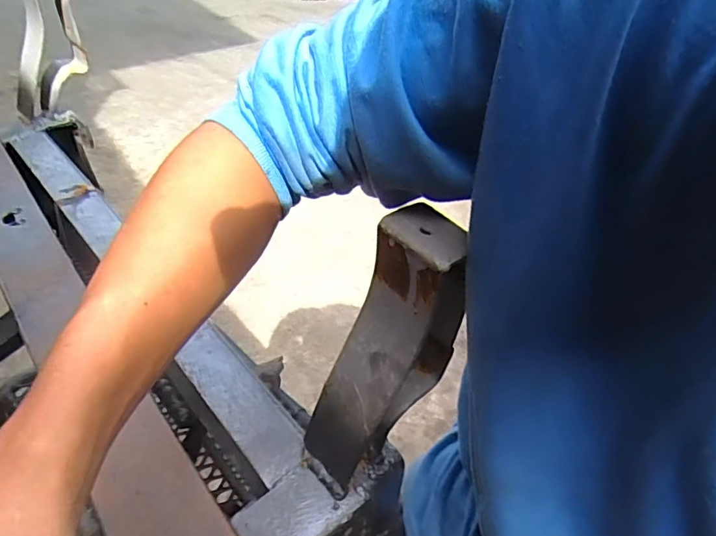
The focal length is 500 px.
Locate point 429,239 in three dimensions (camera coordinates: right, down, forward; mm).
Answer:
(39, -15, 269)

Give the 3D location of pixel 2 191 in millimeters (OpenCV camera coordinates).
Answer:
(-434, -94, 613)

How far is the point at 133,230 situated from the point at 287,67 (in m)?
0.113

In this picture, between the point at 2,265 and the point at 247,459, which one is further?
the point at 2,265

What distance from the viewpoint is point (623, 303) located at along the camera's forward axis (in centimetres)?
20.8

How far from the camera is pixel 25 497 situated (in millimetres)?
162

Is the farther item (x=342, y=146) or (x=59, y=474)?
(x=342, y=146)

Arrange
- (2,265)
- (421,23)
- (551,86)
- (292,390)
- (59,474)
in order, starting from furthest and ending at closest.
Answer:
(292,390), (2,265), (421,23), (551,86), (59,474)

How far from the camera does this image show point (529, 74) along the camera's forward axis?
197 mm

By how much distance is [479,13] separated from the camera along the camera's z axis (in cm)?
20.3

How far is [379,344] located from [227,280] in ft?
0.352

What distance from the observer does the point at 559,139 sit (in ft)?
0.658

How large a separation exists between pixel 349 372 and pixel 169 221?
0.157m

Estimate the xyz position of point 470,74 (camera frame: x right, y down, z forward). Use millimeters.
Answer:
(49, -84, 218)

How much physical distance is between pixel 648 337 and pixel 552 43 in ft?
0.406

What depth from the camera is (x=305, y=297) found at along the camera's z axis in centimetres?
180.2

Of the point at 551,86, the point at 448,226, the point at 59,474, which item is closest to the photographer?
the point at 59,474

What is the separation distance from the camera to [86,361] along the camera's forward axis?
0.190 m

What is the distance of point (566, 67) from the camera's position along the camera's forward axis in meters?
0.191

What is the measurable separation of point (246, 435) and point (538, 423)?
0.222 m

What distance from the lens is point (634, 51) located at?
0.178 m

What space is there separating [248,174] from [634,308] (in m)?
0.193
